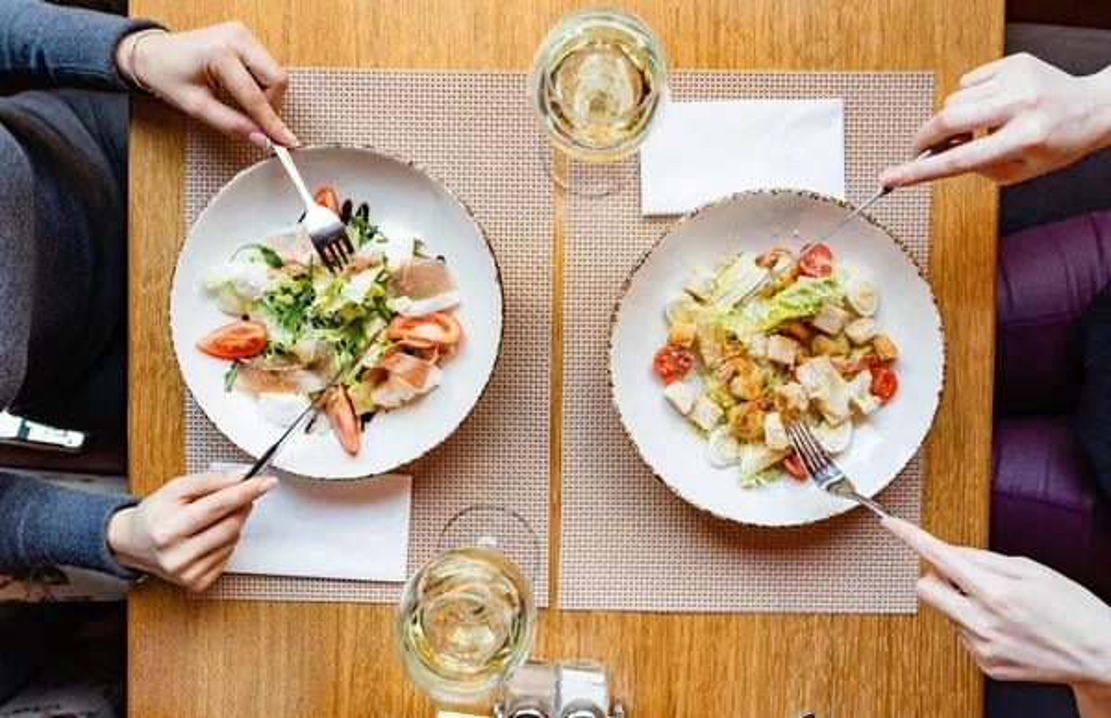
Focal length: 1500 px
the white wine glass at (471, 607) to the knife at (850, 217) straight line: 42.0 centimetres.
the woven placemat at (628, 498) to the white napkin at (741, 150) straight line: 29.3 centimetres.
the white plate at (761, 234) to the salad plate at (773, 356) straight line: 9.7 centimetres.
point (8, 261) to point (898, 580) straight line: 73.2 centimetres.
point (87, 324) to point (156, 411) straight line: 12.6 centimetres.
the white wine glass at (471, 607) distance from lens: 115.7 centimetres.
